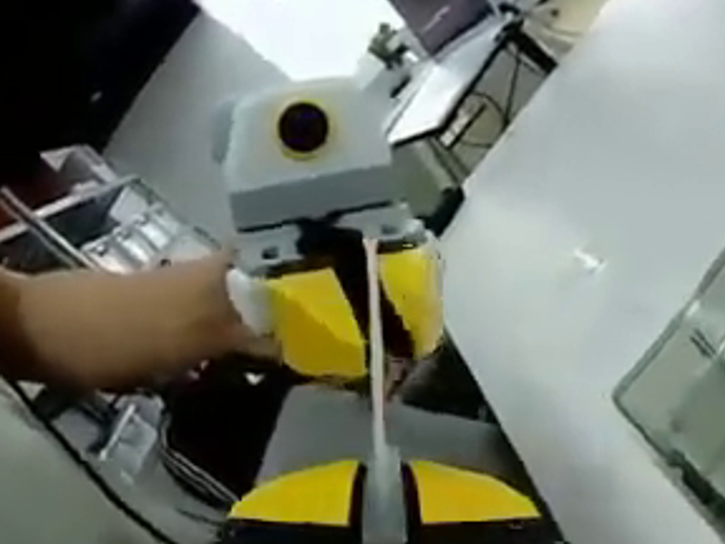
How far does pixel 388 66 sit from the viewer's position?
2.703 meters

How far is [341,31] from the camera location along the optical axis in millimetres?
3968

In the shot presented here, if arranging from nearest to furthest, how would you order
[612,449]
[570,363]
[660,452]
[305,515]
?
[305,515]
[660,452]
[612,449]
[570,363]

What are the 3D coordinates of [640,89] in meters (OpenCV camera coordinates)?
(0.320, -0.204, 0.523)

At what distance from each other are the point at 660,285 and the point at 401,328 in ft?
0.918

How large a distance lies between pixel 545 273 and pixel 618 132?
186 millimetres

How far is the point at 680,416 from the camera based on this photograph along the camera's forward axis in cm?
25.7

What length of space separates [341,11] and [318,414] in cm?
416.8

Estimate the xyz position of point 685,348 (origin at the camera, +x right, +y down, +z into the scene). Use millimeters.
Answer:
(179, 46, 255)

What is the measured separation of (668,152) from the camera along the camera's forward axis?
415 millimetres

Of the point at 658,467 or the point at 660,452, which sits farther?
the point at 658,467

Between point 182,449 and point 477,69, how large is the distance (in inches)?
35.88

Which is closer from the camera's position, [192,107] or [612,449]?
[612,449]

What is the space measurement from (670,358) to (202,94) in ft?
14.451

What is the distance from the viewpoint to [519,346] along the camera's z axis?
45.0cm

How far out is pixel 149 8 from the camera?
343.9 centimetres

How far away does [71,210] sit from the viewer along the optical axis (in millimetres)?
2186

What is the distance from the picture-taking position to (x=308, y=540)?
0.261 ft

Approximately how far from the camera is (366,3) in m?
3.884

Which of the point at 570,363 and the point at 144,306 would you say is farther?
the point at 570,363

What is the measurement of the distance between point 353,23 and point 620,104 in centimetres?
386.0

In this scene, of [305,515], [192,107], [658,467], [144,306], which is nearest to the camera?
[305,515]

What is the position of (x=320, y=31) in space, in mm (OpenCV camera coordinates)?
(-339, -1937, 3978)
